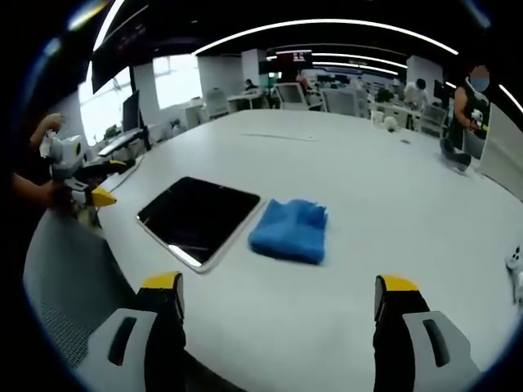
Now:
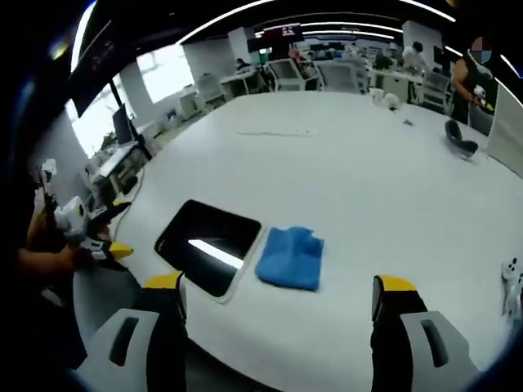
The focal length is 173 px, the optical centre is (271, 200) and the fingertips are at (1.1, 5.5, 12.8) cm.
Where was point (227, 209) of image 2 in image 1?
[225, 185]
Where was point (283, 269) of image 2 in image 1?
[283, 236]
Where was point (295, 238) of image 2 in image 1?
[297, 208]
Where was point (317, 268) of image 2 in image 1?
[321, 239]
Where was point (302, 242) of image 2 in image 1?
[304, 213]
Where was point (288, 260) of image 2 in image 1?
[288, 227]
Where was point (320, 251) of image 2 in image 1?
[324, 223]
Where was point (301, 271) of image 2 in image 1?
[303, 240]
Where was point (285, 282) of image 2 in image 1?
[285, 249]
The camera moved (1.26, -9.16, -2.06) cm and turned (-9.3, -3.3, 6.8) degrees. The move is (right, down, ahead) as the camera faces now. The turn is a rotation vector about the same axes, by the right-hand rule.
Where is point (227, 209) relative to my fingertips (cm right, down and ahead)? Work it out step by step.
Match in image 1: (225, 185)
Lens distortion: small
Without the rotation = (225, 185) rotated by (9.3, 3.3, -6.8) degrees = (231, 162)
Disparity in y = 162 - 209 = -47 px
Pixels from centre = 162 - 200 = -38 px
Depth = (focal length * move down - pixels from centre * move ahead) / disparity = (173 * (-9.16) - (-38) * (-2.06)) / (-47) = (-1584.68 - 78.28) / (-47) = -1662.96 / (-47) = 35.4 cm
Right of the camera ≈ -9.2 cm
Down from the camera ≈ 1.9 cm
Offset = (right, down, depth) - fingertips = (-9.2, 1.9, 35.4) - (1.1, 5.5, 12.8) = (-10.3, -3.6, 22.6) cm
Would closing now pinch that exact spot? no
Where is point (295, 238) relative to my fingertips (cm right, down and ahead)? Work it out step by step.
Match in image 1: (297, 208)
Lens distortion: small
Without the rotation = (297, 208) rotated by (9.3, 3.3, -6.8) degrees = (307, 176)
Disparity in y = 176 - 238 = -62 px
Pixels from centre = 176 - 200 = -24 px
Depth = (focal length * move down - pixels from centre * move ahead) / disparity = (173 * (-9.16) - (-24) * (-2.06)) / (-62) = (-1584.68 - 49.44) / (-62) = -1634.12 / (-62) = 26.4 cm
Right of the camera ≈ 3.8 cm
Down from the camera ≈ 5.9 cm
Offset = (right, down, depth) - fingertips = (3.8, 5.9, 26.4) - (1.1, 5.5, 12.8) = (2.7, 0.4, 13.6) cm
Would closing now pinch that exact spot? no
